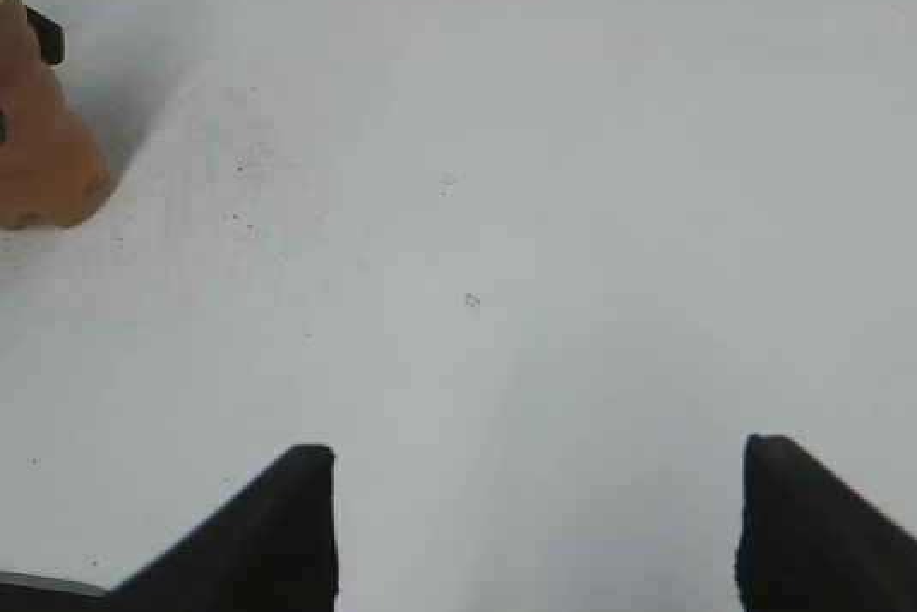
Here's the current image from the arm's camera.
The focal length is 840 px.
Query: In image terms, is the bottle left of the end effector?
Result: Yes.
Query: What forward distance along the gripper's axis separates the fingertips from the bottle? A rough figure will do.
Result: 295 millimeters.
